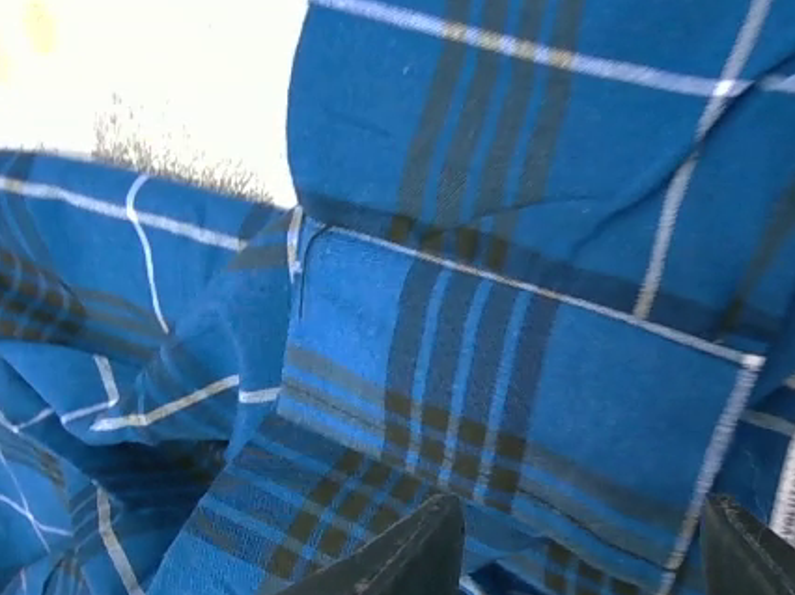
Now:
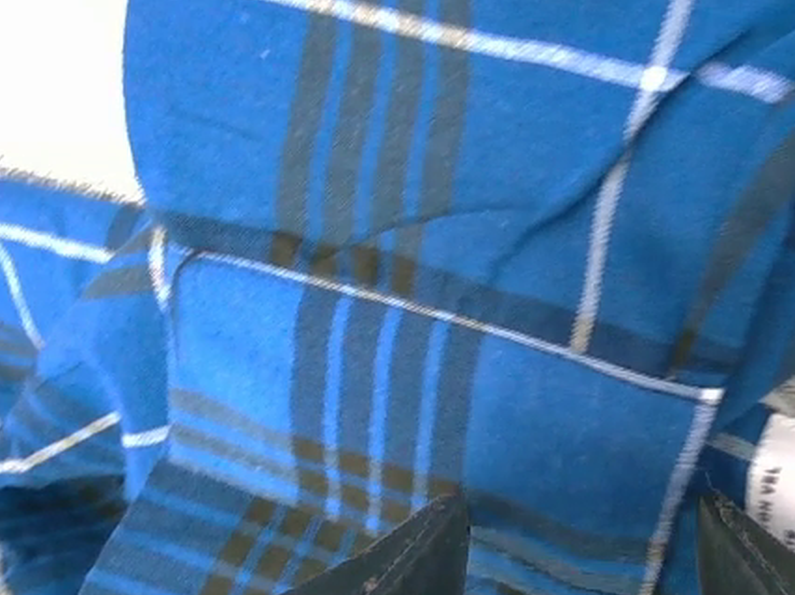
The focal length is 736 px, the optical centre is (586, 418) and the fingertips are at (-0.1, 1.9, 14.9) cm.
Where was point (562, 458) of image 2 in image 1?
[616, 415]
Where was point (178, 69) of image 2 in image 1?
[335, 80]
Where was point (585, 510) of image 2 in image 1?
[630, 468]
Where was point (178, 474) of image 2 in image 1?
[283, 425]
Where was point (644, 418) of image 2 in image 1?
[692, 377]
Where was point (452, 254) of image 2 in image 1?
[540, 236]
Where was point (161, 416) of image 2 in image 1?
[275, 377]
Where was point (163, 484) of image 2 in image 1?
[269, 432]
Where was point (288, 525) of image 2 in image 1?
[370, 476]
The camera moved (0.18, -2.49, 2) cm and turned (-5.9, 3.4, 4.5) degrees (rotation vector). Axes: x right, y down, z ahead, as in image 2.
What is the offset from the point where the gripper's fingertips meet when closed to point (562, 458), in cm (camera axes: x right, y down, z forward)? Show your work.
In image 1: (616, 415)
Lens distortion: small
Corrected for the turn = (616, 415) rotated by (5.9, -3.4, -4.5) degrees = (569, 338)
Parallax in y = 338 - 458 = -120 px
Pixels from centre = 338 - 418 = -80 px
Depth = (focal length * move down - pixels from centre * move ahead) / parallax = (736 * (-2.49) - (-80) * 2) / (-120) = (-1832.64 - (-160)) / (-120) = -1672.64 / (-120) = 13.9 cm
Right of the camera = (x - centre x) * depth / focal length = (562 - 586) * 13.9 / 736 = -0.5 cm
Down from the camera = (y - centre y) * depth / focal length = (458 - 418) * 13.9 / 736 = 0.8 cm
From the fingertips = (right, down, depth) - fingertips = (-0.5, 0.8, 13.9) - (-0.1, 1.9, 14.9) = (-0.4, -1.1, -1.0) cm
Between the fingers? maybe
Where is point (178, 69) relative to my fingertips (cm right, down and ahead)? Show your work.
In image 1: (335, 80)
Lens distortion: small
Corrected for the turn = (335, 80) rotated by (5.9, -3.4, -4.5) degrees = (239, -2)
Parallax in y = -2 - 69 = -71 px
Pixels from centre = -2 - 418 = -420 px
Depth = (focal length * move down - pixels from centre * move ahead) / parallax = (736 * (-2.49) - (-420) * 2) / (-71) = (-1832.64 - (-840)) / (-71) = -992.64 / (-71) = 14.0 cm
Right of the camera = (x - centre x) * depth / focal length = (178 - 586) * 14.0 / 736 = -7.8 cm
Down from the camera = (y - centre y) * depth / focal length = (69 - 418) * 14.0 / 736 = -6.6 cm
From the fingertips = (right, down, depth) - fingertips = (-7.8, -6.6, 14.0) - (-0.1, 1.9, 14.9) = (-7.7, -8.5, -0.9) cm
Between the fingers? no
